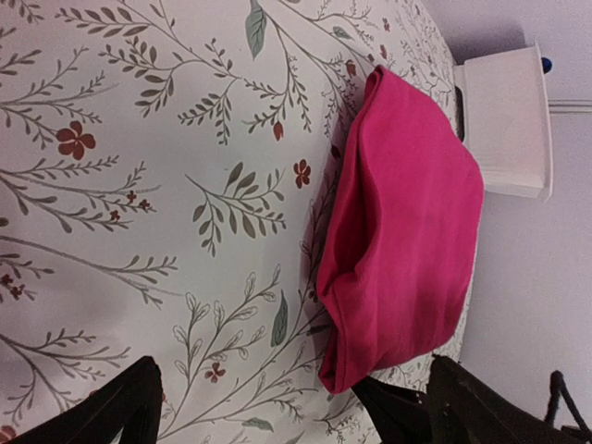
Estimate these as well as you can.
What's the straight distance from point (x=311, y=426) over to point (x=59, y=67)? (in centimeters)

I get 27.9 cm.

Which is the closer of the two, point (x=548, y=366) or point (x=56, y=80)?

Going with point (x=56, y=80).

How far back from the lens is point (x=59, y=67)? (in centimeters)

Point (x=59, y=67) sits about 8.5 cm away.

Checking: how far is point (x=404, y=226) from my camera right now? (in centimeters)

The camera is 24.6 cm from point (x=404, y=226).

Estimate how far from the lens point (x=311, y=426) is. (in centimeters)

Looks like 21.6 cm.

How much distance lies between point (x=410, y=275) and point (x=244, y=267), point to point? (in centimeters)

Roughly 16.6 cm in a straight line.

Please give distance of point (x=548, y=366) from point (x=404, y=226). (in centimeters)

Close to 79.8 cm.

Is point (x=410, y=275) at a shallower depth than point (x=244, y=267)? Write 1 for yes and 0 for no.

0

